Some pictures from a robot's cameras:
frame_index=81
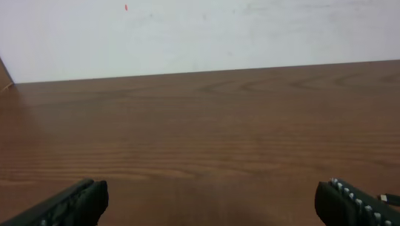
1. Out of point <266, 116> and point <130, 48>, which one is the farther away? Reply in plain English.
Point <130, 48>, it's more distant.
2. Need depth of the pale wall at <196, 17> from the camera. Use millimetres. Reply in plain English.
536 millimetres.
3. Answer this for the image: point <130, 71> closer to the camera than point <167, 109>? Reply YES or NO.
NO
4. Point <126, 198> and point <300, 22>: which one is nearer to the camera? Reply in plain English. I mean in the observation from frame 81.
Point <126, 198> is the nearer one.
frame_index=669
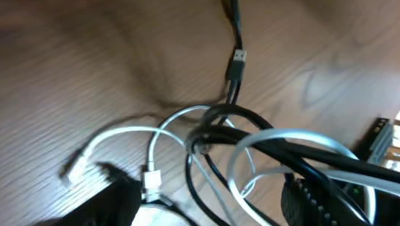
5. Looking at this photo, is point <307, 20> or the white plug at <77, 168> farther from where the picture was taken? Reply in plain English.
point <307, 20>
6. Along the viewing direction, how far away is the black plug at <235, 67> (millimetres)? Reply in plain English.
It's about 256 millimetres away.
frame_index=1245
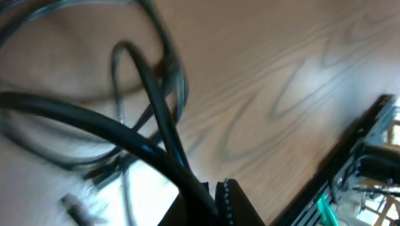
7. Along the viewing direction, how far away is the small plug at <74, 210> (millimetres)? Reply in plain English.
Around 209 millimetres.
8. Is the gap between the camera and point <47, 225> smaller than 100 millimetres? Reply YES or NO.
NO
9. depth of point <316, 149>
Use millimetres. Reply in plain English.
About 404 millimetres.
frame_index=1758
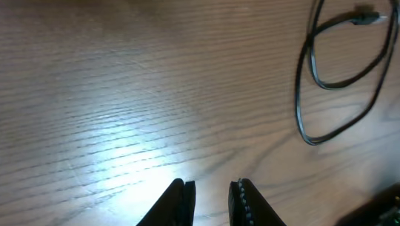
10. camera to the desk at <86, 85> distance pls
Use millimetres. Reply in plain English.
Its depth is about 164 millimetres.
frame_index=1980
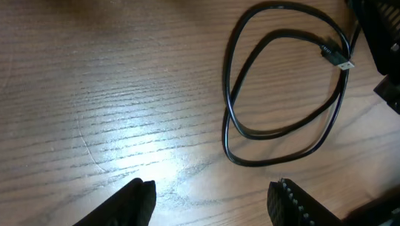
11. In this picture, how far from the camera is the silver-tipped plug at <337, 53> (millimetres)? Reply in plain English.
Roughly 225 millimetres.
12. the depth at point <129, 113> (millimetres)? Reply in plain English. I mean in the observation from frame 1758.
The camera is 182 millimetres from point <129, 113>.
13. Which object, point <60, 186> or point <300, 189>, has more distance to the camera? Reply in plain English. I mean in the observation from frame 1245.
Farther: point <300, 189>
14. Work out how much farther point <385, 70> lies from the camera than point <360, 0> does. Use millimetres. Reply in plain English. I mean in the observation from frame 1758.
Point <385, 70> is 55 millimetres farther back.
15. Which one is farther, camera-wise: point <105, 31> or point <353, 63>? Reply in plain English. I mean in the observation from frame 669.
Point <353, 63>, I'd say.
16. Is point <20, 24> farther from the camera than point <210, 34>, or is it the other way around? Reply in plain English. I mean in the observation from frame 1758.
Point <210, 34> is more distant.
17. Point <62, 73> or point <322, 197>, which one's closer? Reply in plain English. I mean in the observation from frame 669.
point <322, 197>
